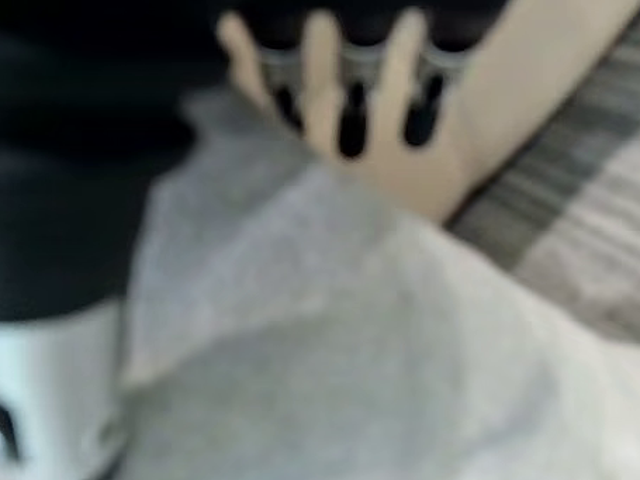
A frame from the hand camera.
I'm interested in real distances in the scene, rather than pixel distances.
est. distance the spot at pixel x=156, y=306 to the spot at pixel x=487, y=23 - 9.3 centimeters
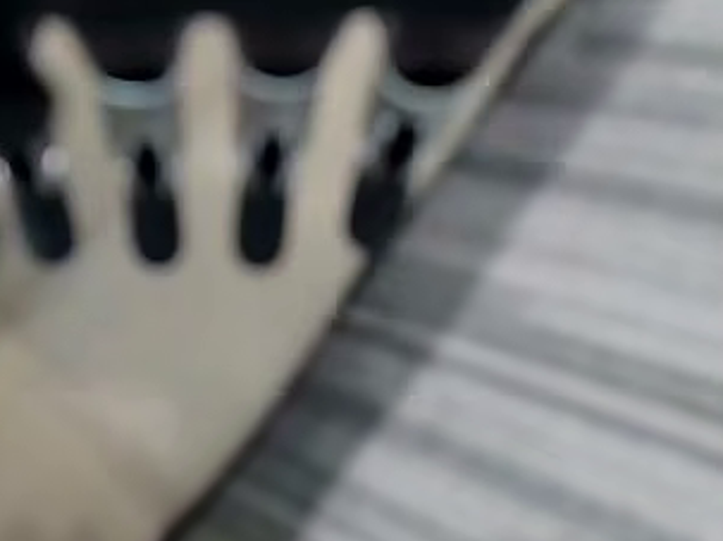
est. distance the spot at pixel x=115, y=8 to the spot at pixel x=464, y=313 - 49.8 centimeters
